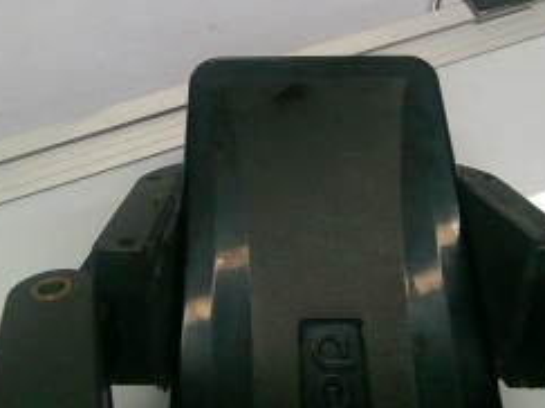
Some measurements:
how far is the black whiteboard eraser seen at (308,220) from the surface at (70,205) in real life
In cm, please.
approximately 6.4cm
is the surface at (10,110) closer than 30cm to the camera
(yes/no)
yes
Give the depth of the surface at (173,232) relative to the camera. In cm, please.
approximately 8.0cm
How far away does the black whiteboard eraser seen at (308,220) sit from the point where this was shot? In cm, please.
approximately 8.1cm
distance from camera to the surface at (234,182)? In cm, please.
approximately 8.5cm
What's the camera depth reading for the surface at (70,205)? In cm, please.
approximately 11.6cm
